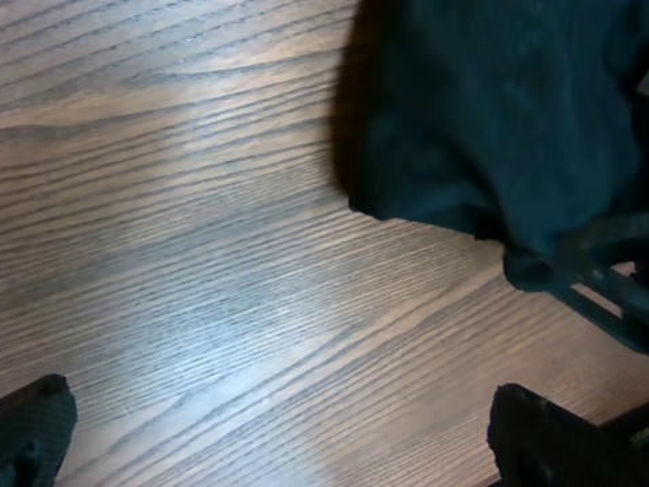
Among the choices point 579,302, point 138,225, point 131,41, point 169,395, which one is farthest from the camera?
point 579,302

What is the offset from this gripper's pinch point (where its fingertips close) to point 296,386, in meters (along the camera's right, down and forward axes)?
(-0.008, 0.053, 0.173)

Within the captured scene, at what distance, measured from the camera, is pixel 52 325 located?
0.20 m

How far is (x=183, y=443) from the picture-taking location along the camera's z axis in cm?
25.0

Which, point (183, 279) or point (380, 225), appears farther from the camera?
point (380, 225)

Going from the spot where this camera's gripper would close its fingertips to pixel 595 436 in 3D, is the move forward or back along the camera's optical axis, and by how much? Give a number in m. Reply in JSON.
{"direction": "back", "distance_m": 0.023}

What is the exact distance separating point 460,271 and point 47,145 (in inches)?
9.44

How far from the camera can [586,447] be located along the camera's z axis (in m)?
0.07

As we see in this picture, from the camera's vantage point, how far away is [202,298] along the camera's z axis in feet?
0.74

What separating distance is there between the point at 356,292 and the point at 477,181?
0.09m

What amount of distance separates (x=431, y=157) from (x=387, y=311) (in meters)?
0.10

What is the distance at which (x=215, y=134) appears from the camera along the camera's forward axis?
0.20 m

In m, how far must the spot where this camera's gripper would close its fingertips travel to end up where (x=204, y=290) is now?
0.14

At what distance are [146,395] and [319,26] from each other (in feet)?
0.69

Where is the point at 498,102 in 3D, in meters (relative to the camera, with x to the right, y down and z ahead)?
(0.083, -0.068, 0.219)

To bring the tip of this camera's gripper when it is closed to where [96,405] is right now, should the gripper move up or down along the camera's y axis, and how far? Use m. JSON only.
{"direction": "down", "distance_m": 0.052}

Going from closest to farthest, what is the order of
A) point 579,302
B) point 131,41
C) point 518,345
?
1. point 131,41
2. point 579,302
3. point 518,345

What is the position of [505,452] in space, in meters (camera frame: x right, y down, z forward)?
(0.037, 0.043, 0.094)

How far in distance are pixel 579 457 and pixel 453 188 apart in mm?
169

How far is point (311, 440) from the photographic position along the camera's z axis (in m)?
0.29

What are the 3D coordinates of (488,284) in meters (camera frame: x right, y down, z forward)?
(0.108, 0.027, 0.302)

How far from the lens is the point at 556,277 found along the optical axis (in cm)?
26.3

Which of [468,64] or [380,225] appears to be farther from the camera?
[380,225]

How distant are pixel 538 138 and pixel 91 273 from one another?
23.3 cm

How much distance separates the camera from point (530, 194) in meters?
0.24

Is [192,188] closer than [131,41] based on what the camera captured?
No

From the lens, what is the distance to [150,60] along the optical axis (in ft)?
0.60
